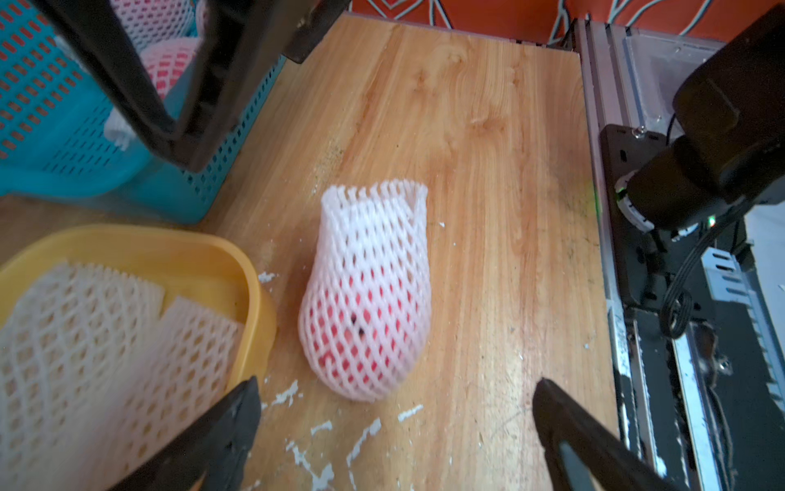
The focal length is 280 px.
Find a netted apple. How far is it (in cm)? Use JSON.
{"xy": [370, 307], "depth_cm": 13.7}
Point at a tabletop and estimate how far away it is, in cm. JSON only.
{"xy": [488, 127], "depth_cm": 31.5}
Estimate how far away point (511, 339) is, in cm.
21.8
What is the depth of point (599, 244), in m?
0.256
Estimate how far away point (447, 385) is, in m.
0.203
